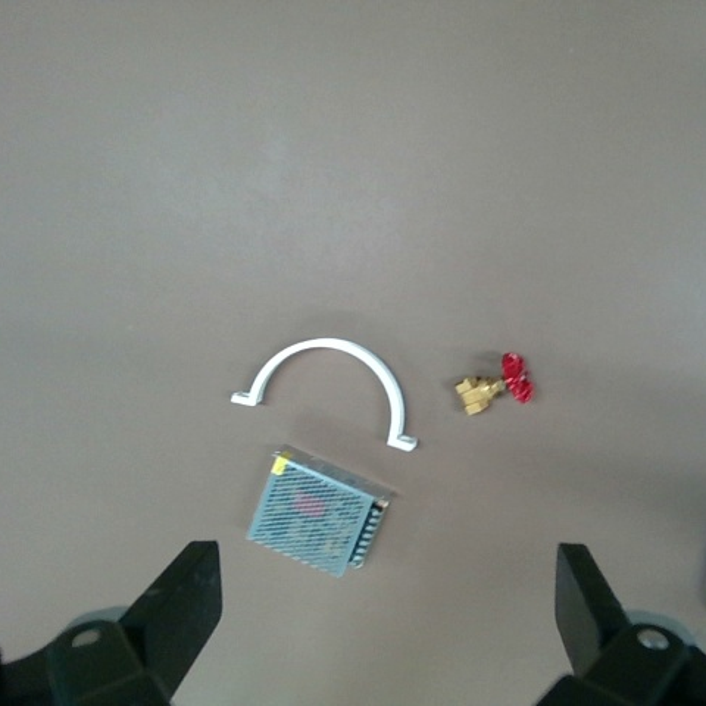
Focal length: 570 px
How much farther forward along the gripper's pointing direction is the white plastic C-shaped clip than the fingertips?
Options: 0.424 m | 1.462 m | 0.787 m | 0.228 m
Answer: 0.424 m
